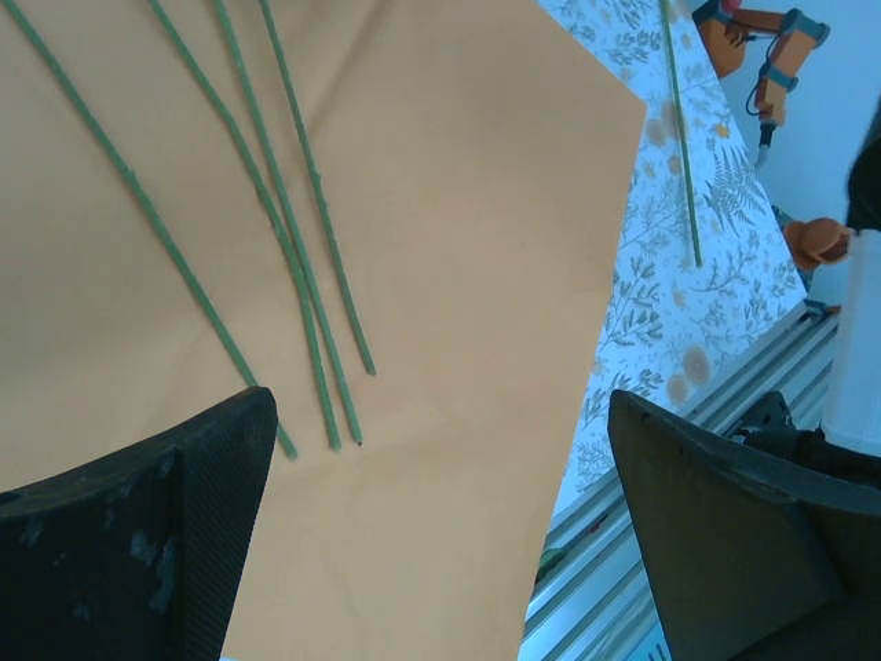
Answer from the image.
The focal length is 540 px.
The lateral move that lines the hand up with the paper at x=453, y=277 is 0.9 cm to the right.
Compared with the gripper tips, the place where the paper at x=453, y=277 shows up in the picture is higher.
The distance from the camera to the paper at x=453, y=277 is 39.6 cm.
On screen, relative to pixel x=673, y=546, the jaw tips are higher.
